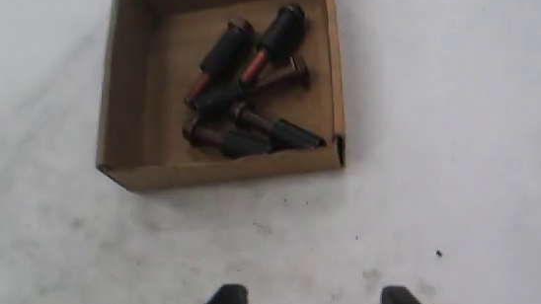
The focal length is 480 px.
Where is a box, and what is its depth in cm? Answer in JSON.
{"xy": [119, 119], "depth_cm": 32.2}
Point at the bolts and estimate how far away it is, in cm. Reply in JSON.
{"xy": [242, 84], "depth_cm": 32.6}
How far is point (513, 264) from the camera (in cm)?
27.8
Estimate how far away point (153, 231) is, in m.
0.321
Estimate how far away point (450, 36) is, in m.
0.337
